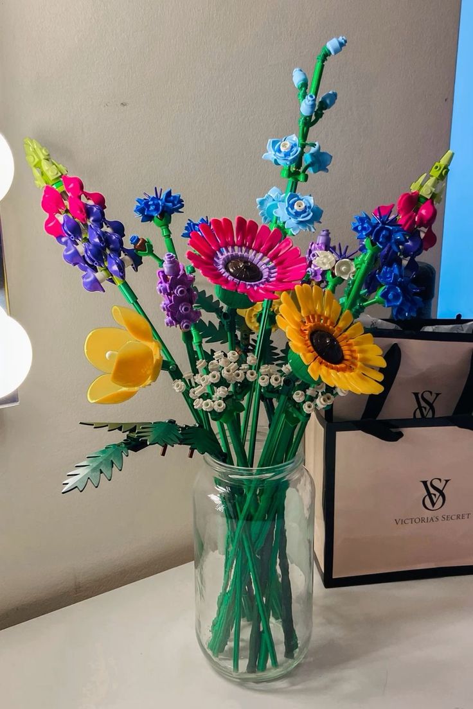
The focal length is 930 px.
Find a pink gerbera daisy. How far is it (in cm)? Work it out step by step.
Pixel: (247, 258)
Opposite edges: (189, 241), (303, 275)
Span in the image = √((303 - 189)² + (275 - 241)²) = 119 px
True span ≈ 7.6 cm
Depth = focal length · true span / span in the image = 930 · 7.6 / 119 = 59.4 cm
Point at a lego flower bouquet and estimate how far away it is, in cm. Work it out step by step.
Pixel: (243, 365)
Opposite edges: (238, 677), (328, 42)
Span in the image = √((328 - 238)² + (677 - 42)²) = 641 px
True span ≈ 42.9 cm
Depth = focal length · true span / span in the image = 930 · 42.9 / 641 = 62.2 cm
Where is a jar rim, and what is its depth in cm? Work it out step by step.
Pixel: (254, 470)
Opposite edges: (211, 469), (300, 465)
Span in the image = √((300 - 211)² + (469 - 465)²) = 89 px
True span ≈ 6.2 cm
Depth = focal length · true span / span in the image = 930 · 6.2 / 89 = 64.8 cm
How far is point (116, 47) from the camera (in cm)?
70.7
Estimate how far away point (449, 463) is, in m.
0.785
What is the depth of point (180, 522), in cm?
84.9
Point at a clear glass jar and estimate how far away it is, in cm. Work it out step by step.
Pixel: (253, 566)
Opposite edges: (253, 469), (253, 679)
Span in the image = 679 - 469 = 210 px
True span ≈ 15.4 cm
Depth = focal length · true span / span in the image = 930 · 15.4 / 210 = 68.2 cm
